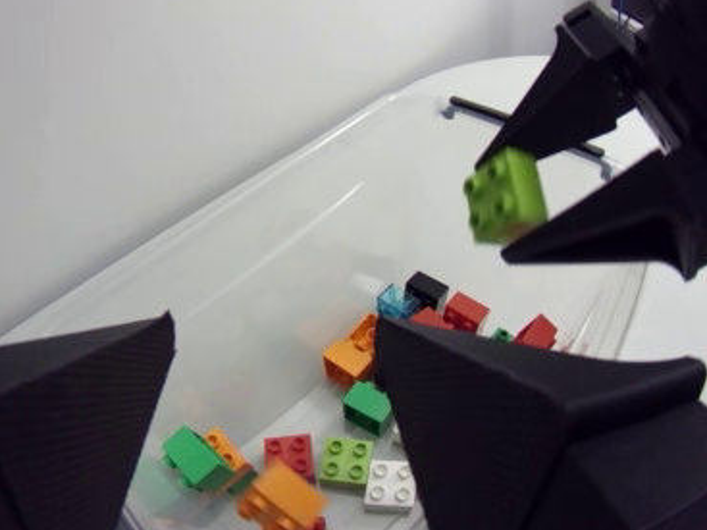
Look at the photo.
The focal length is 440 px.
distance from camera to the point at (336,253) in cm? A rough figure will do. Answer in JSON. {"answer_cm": 28}
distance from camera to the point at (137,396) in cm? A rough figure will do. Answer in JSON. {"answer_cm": 8}
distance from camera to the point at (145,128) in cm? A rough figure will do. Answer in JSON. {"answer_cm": 40}
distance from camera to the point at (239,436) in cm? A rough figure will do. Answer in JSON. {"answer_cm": 29}
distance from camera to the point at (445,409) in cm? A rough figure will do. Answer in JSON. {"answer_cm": 8}
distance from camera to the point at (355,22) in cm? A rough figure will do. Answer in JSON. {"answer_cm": 54}
